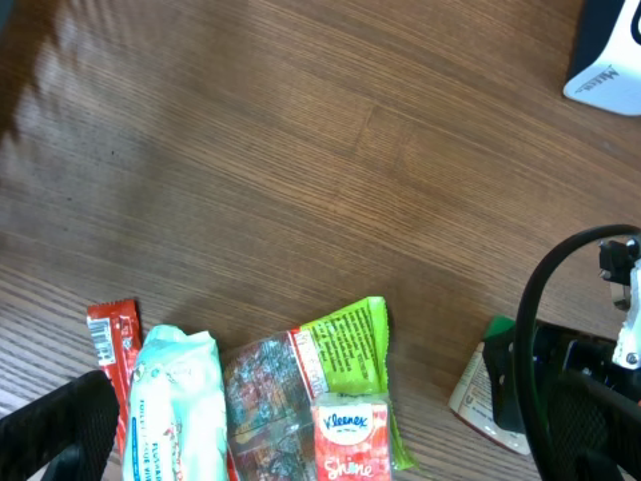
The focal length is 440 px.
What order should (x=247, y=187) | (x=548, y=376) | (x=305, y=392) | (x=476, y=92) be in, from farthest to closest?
(x=476, y=92)
(x=247, y=187)
(x=305, y=392)
(x=548, y=376)

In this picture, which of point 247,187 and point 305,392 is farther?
point 247,187

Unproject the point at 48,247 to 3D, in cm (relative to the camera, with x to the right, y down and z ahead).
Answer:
(-19.4, 0.5, 31.4)

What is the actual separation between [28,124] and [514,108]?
1.253 ft

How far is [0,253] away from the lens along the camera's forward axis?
309 millimetres

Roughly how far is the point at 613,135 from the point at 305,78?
284mm

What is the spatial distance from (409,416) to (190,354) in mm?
188

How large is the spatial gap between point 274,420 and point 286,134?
213 mm

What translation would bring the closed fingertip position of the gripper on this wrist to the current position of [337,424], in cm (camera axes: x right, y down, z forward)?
(0.9, 8.7, 18.9)

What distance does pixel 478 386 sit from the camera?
0.31 metres

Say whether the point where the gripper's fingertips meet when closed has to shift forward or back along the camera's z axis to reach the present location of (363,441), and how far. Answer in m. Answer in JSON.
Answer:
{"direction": "forward", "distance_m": 0.186}

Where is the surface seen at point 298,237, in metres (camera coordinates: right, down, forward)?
(-0.017, -0.003, 0.340)

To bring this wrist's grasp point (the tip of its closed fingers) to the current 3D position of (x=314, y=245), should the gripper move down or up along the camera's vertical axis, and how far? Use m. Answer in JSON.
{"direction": "up", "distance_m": 0.030}

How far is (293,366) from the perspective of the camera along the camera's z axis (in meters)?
0.31

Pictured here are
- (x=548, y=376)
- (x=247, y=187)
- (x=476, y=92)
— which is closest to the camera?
(x=548, y=376)

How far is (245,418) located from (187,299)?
0.314 feet

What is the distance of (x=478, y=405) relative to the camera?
30.1 cm

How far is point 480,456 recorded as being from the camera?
1.182 feet

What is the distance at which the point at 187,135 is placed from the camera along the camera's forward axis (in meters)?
0.33

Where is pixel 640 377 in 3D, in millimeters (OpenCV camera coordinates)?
(158, 68, 206)

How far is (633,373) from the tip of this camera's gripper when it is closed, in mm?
198

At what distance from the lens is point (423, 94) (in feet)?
1.17

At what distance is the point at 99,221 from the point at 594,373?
0.33 metres

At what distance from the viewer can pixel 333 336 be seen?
1.035 ft

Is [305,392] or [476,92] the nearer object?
[305,392]

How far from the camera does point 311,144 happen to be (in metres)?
0.34
